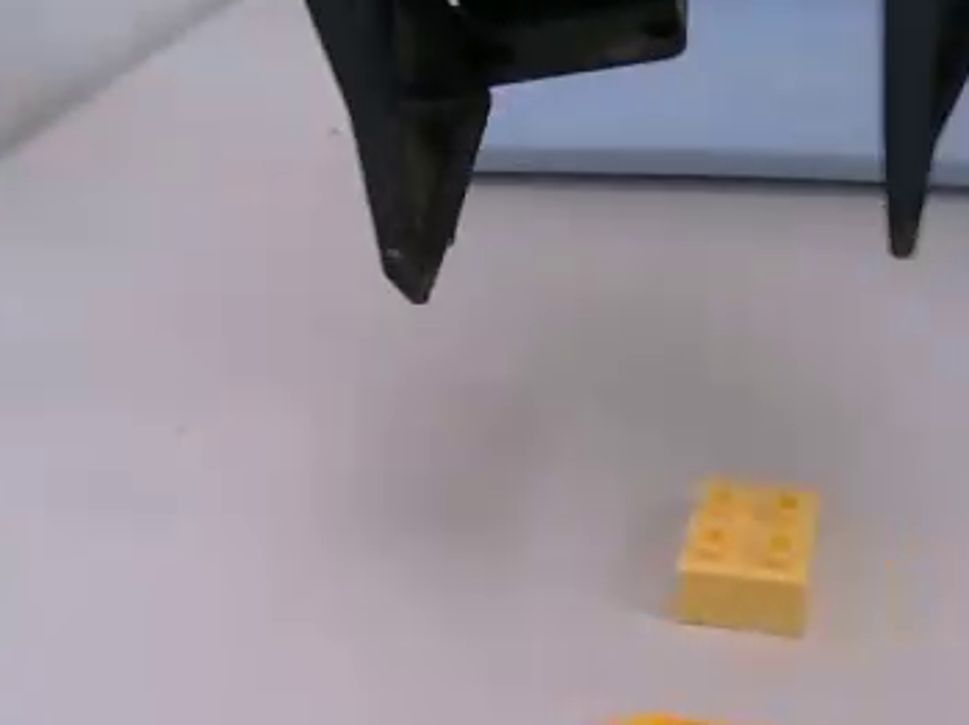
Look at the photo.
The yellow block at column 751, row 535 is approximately 31 millimeters in width.
